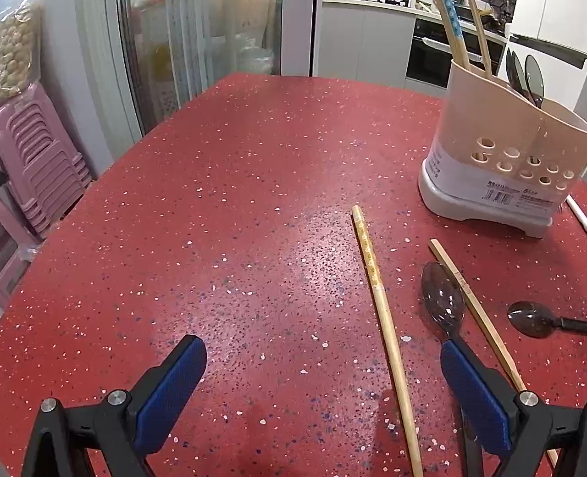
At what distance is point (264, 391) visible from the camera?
0.142 m

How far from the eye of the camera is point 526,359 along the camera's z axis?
136mm

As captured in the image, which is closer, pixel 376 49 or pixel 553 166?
pixel 553 166

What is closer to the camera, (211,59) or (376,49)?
(211,59)

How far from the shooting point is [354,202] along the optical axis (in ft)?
0.814

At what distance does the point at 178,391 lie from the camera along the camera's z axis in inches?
3.23

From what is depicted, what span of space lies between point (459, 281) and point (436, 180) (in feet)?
0.316

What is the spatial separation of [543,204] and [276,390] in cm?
27.8

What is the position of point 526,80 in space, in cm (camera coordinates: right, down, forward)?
(20.8, -15.3, 16.3)

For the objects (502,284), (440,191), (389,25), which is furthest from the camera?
(389,25)

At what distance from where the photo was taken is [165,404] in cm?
7.2

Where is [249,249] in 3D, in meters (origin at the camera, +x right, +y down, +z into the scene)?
(-0.033, 0.008, 0.213)

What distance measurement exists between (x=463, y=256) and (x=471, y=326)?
0.066m

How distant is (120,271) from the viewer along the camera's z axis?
0.202m

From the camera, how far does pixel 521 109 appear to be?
0.139 m

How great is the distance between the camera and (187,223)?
9.26 inches

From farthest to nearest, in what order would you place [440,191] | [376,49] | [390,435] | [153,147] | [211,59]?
[376,49] > [211,59] > [153,147] > [440,191] > [390,435]

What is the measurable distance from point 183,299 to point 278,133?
244 millimetres

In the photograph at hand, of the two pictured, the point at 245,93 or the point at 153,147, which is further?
the point at 245,93

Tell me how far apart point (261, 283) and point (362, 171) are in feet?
0.533

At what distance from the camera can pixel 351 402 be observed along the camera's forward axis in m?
0.135

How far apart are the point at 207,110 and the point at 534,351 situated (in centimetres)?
51.5

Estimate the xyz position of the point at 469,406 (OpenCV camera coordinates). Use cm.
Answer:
(5.9, 5.7, 7.0)
